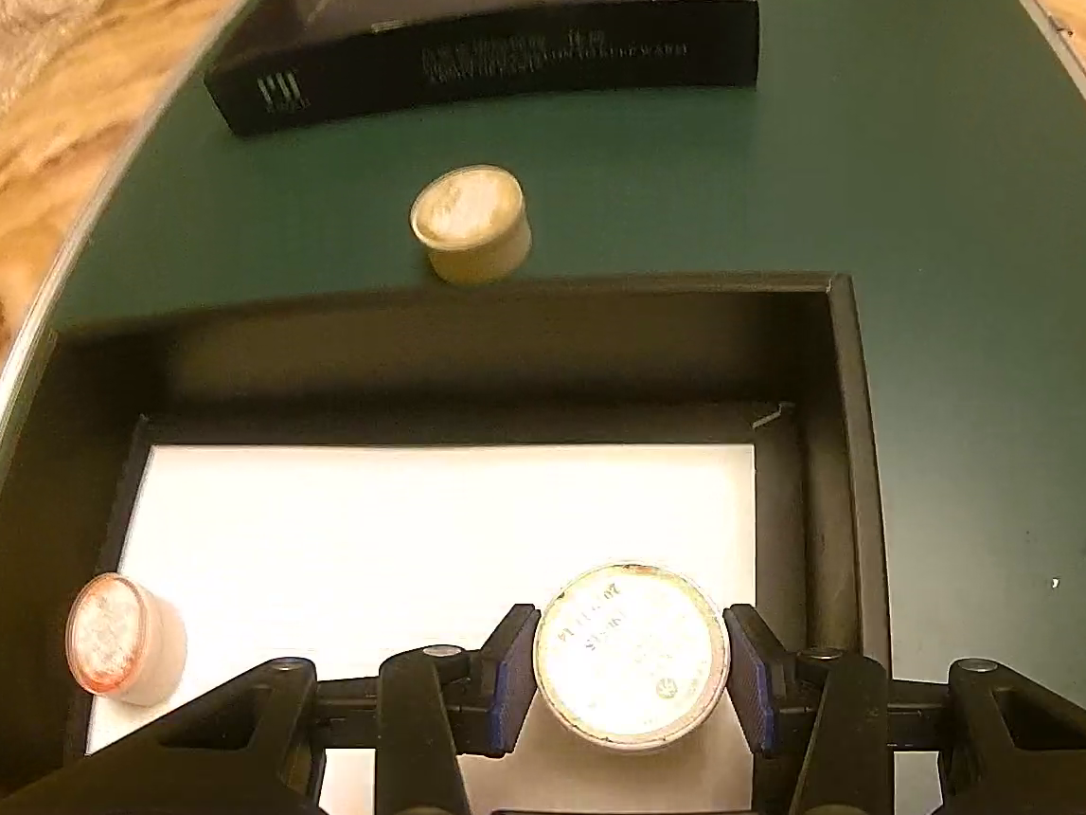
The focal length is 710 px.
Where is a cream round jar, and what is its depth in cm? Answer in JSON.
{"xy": [631, 667], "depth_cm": 12.4}
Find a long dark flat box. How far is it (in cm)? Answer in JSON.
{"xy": [495, 26], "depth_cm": 26.0}
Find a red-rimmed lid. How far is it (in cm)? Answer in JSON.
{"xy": [126, 637], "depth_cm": 17.1}
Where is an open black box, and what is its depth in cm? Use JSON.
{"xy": [836, 406], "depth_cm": 15.4}
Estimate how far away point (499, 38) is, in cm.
26.7
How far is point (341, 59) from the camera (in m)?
0.272
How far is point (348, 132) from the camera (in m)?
0.299
